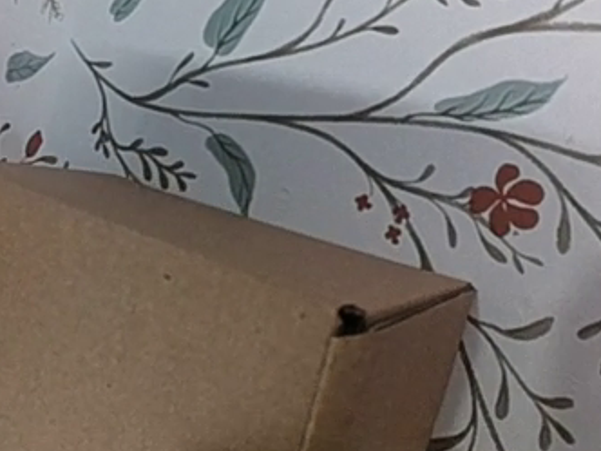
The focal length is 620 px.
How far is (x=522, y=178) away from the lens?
126 millimetres

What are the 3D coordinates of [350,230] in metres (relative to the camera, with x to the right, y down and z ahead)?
(0.012, 0.001, 0.146)

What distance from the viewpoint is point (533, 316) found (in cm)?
12.4

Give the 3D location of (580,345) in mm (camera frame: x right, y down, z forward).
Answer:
(58, 25, 119)

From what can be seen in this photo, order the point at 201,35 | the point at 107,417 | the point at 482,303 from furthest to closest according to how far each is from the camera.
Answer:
1. the point at 201,35
2. the point at 482,303
3. the point at 107,417

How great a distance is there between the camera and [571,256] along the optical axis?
0.12 metres

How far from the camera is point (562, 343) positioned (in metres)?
0.12

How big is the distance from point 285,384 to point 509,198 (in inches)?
2.64

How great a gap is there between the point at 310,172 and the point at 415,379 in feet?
0.20

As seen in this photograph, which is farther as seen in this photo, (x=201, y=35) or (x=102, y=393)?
(x=201, y=35)

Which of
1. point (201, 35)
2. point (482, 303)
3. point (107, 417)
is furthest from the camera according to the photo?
point (201, 35)

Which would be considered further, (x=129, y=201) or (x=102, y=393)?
(x=129, y=201)

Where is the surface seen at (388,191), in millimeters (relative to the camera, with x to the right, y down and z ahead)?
(20, -8, 141)

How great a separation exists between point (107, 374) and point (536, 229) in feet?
0.30

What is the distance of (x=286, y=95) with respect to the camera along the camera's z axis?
155 millimetres

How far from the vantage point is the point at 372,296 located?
0.10 metres

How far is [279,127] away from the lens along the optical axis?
0.512 ft

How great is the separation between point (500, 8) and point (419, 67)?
0.02 meters

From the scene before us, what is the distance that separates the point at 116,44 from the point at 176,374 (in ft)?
0.42

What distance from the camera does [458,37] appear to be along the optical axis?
0.434ft

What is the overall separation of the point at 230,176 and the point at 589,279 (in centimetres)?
9.4

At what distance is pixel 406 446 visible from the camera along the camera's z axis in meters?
0.12

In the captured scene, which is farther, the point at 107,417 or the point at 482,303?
the point at 482,303
